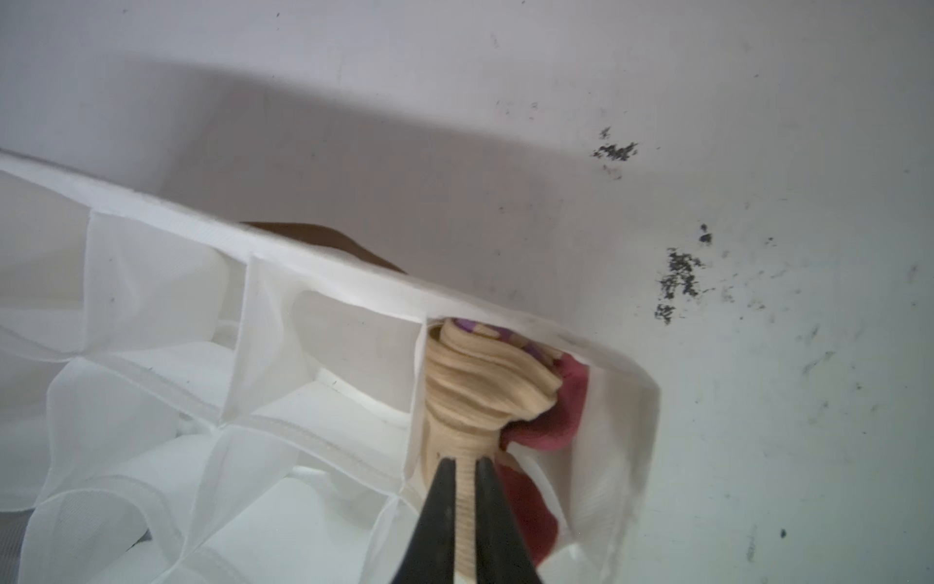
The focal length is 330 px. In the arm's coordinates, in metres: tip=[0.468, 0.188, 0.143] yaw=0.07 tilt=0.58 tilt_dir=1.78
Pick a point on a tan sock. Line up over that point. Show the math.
Tan sock: pixel (480, 385)
Where the gripper would land: (470, 431)
Offset right in the picture ~ 0.005 m
Offset up in the picture ~ 0.017 m
Picture right, in the arm's axes = (cos(yaw), sin(yaw)) = (cos(0.07), sin(0.07)) = (0.998, 0.070)
Picture up, in the arm's axes = (-sin(yaw), cos(yaw)) = (-0.070, 0.998)
Move = offset right * picture right + offset up * picture up = 0.005 * (0.998, 0.070) + 0.017 * (-0.070, 0.998) = (0.004, 0.017) m
Goal = tip + move = (0.468, 0.188) + (0.004, 0.017) = (0.472, 0.205) m
Length of the move = sqrt(0.004**2 + 0.017**2) = 0.017 m
Already lined up (within 0.02 m)? 0.017 < 0.02, so yes
